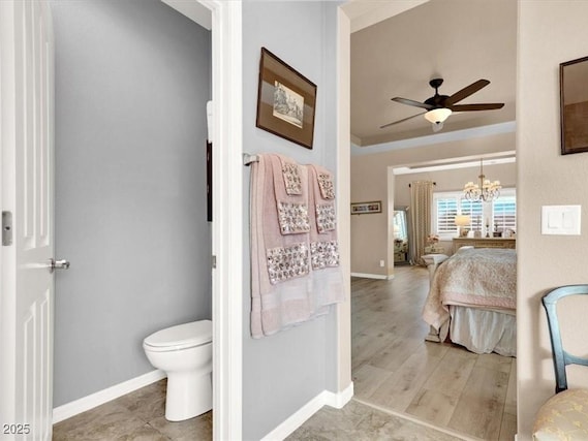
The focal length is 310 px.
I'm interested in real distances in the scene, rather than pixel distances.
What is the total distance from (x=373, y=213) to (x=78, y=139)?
543 cm

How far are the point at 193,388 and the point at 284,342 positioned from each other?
65 cm

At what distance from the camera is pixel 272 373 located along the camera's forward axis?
157cm

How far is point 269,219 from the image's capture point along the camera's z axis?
148cm

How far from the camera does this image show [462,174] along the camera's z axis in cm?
814

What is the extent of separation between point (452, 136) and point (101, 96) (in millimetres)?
5353

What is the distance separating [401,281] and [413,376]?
4.01 meters

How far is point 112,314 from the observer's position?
208 centimetres

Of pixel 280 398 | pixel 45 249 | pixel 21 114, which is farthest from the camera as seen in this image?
pixel 280 398

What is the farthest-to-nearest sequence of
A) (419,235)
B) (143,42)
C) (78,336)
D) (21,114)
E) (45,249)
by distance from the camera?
(419,235)
(143,42)
(78,336)
(45,249)
(21,114)

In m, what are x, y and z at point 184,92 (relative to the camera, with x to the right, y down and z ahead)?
(-0.88, -1.03, 2.51)

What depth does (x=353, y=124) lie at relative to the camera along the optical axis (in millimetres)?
5824

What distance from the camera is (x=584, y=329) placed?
1.24 metres

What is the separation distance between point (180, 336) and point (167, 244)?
803 mm

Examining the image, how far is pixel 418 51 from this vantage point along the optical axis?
337cm

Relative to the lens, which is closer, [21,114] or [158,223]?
[21,114]

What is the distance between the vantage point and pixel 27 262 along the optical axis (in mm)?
1012

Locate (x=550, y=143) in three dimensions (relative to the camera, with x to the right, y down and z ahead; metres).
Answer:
(1.12, -0.34, 1.33)

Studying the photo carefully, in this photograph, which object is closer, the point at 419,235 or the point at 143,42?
the point at 143,42

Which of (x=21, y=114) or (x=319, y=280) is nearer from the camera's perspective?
(x=21, y=114)

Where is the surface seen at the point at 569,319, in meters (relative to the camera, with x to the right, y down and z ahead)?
(1.16, 0.42, 1.27)

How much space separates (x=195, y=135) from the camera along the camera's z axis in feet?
8.45

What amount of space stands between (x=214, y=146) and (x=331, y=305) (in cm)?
116
